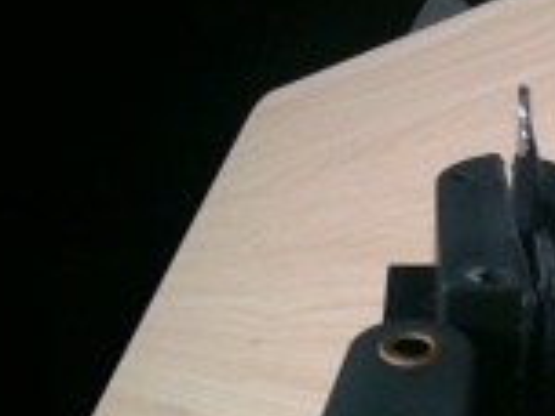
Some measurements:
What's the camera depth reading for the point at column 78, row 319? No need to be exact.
The depth of the point at column 78, row 319 is 1.3 m.

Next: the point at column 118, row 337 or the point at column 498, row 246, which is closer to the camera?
Of the point at column 118, row 337 and the point at column 498, row 246, nearest the camera position is the point at column 498, row 246.

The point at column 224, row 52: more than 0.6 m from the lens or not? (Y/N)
Y

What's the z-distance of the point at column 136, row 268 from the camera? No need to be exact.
Looking through the camera, the point at column 136, row 268 is about 1.4 m away.

